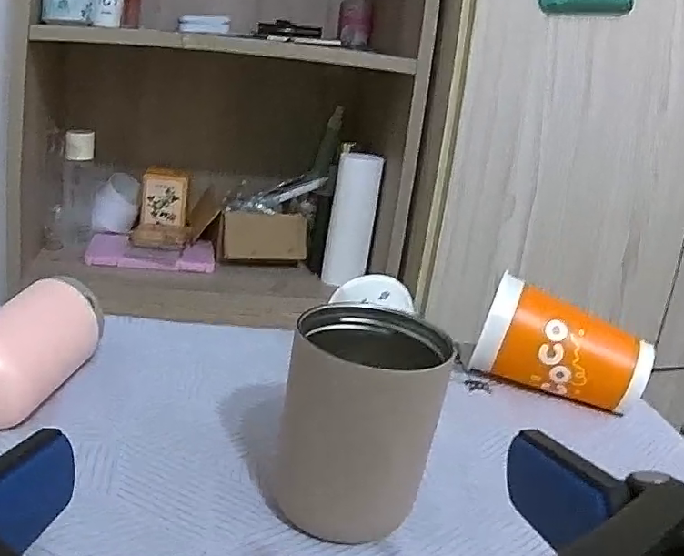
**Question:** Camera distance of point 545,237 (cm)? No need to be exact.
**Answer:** 83 cm

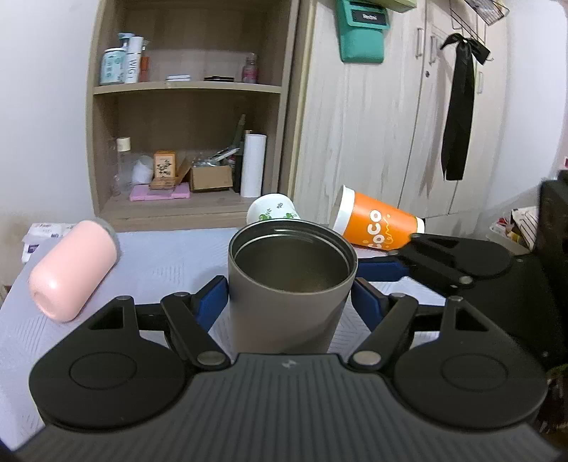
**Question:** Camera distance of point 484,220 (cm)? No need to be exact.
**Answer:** 114 cm

